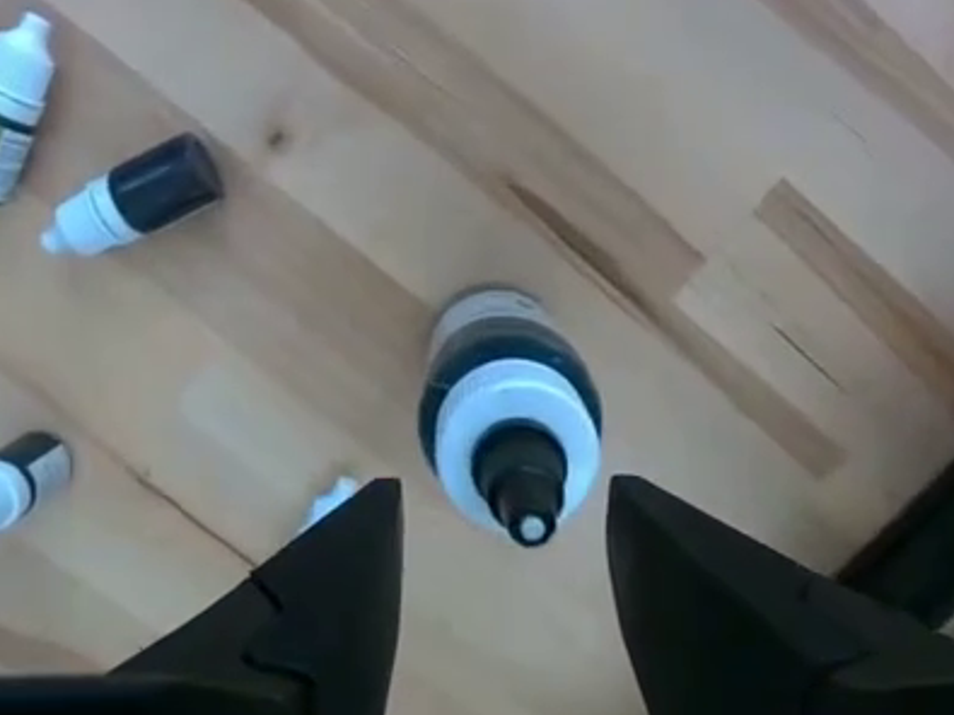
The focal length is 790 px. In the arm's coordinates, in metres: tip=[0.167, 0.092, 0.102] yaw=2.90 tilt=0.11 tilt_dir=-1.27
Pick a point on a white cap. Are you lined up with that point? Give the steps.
White cap: pixel (8, 76)
Going straight down, the gripper lands at: (518, 500)
Offset right in the picture ≈ -0.123 m
Offset up in the picture ≈ 0.070 m
Picture right, in the arm's axes = (cos(yaw), sin(yaw)) = (cos(2.90), sin(2.90)) = (-0.971, 0.239)
Picture up, in the arm's axes = (-sin(yaw), cos(yaw)) = (-0.239, -0.971)
Move = offset right × picture right + offset up × picture up = -0.123 × (-0.971, 0.239) + 0.070 × (-0.239, -0.971) = (0.103, -0.097) m
New position = tip + move = (0.167, 0.092) + (0.103, -0.097) = (0.270, -0.005) m
Length of the move = √(0.103² + (-0.097)²) = 0.141 m
Lined up (within 0.02 m)? 0.141 ≥ 0.02, so no
